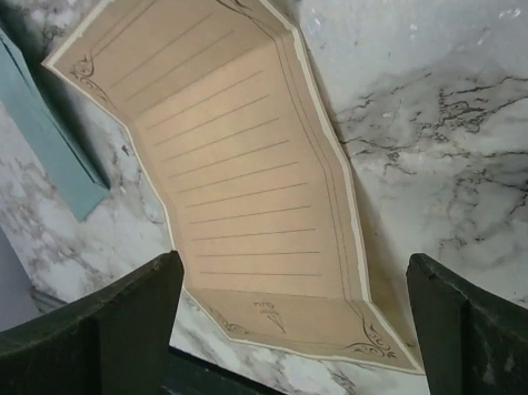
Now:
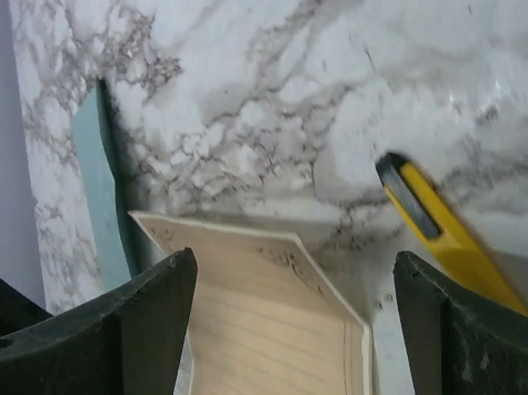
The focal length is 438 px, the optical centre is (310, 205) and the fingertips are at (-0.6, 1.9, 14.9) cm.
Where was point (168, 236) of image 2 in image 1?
[89, 68]
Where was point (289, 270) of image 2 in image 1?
out of view
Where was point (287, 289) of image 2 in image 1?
[213, 37]
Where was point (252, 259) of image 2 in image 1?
[166, 16]
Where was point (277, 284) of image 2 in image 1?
[202, 40]
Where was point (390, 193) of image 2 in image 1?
out of view
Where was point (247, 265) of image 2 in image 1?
[167, 37]
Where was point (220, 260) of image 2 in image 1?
[143, 53]
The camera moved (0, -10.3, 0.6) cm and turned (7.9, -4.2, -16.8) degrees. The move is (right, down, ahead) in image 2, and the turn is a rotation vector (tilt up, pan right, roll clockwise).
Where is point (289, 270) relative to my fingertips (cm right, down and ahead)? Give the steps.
Match in image 1: out of view, so can't triangulate
Depth by eye ≈ 19.8 cm
Right of the camera = (x - centre x) * depth / focal length = (289 - 310) * 19.8 / 438 = -0.9 cm
Down from the camera = (y - centre y) * depth / focal length = (270 - 205) * 19.8 / 438 = 2.9 cm
Offset = (right, down, depth) - fingertips = (-0.9, 2.9, 19.8) - (-0.6, 1.9, 14.9) = (-0.3, 1.0, 4.9) cm
Would closing now pinch that exact spot? no
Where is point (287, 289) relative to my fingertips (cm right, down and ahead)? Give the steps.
Match in image 1: (213, 37)
Lens distortion: small
Corrected for the turn = (213, 37) rotated by (-7.9, 4.2, 16.8) degrees = (290, 89)
Parallax in y = 89 - 289 = -200 px
Pixels from centre = 89 - 205 = -116 px
Depth = (focal length * move down - pixels from centre * move ahead) / parallax = (438 * (-10.3) - (-116) * 0.6) / (-200) = (-4511.4 - (-69.6)) / (-200) = -4441.8 / (-200) = 22.2 cm
Right of the camera = (x - centre x) * depth / focal length = (287 - 310) * 22.2 / 438 = -1.2 cm
Down from the camera = (y - centre y) * depth / focal length = (289 - 205) * 22.2 / 438 = 4.3 cm
Offset = (right, down, depth) - fingertips = (-1.2, 4.3, 22.2) - (-0.6, 1.9, 14.9) = (-0.6, 2.4, 7.3) cm
Would closing now pinch that exact spot? no
